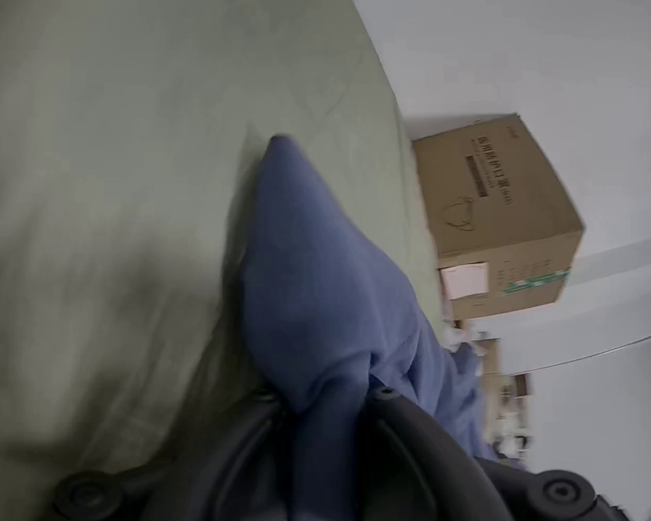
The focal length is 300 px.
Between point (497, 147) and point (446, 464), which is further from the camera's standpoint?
point (497, 147)

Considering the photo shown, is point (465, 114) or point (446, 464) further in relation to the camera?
point (465, 114)

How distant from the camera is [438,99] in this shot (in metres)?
1.002

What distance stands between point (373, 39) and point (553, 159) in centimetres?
104.2

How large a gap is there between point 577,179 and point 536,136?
44.9 cm

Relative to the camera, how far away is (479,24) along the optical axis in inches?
27.94

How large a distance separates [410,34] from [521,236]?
2.444 feet

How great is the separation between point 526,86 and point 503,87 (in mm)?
107

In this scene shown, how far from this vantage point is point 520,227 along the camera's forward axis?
0.773 m

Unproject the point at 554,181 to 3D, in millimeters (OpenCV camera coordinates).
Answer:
(757, -258, 782)

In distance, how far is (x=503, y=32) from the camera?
2.336 ft

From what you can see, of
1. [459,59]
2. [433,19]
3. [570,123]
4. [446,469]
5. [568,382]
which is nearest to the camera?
[446,469]

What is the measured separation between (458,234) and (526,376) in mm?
2653

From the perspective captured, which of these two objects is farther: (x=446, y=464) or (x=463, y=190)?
(x=463, y=190)

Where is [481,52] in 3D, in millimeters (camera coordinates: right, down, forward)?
(552, -732, 800)

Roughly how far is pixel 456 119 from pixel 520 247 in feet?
2.037

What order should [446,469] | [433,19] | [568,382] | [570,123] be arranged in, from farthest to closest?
[568,382]
[570,123]
[433,19]
[446,469]

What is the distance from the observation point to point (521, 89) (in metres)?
0.886

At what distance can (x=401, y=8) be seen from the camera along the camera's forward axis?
0.715 meters

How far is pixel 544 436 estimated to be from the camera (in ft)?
6.858

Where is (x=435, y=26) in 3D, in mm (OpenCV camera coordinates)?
(366, -772, 752)

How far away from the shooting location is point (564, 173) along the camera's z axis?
119.6 cm

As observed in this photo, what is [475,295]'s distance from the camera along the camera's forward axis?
0.999 meters
